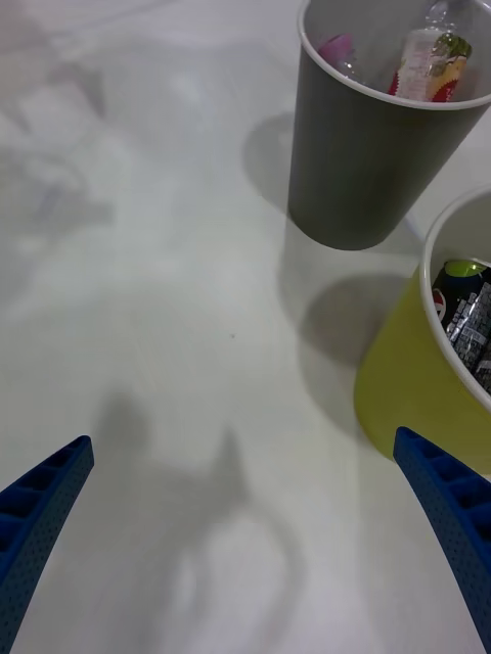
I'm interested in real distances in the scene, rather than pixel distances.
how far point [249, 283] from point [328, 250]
12.0 cm
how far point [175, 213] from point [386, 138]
28.8 cm
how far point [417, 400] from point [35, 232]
48.1 cm
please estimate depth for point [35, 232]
50.9 cm
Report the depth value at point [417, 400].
28.8 cm
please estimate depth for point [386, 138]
35.5 cm
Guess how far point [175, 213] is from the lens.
54.3 cm
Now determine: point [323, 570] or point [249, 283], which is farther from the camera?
Point [249, 283]
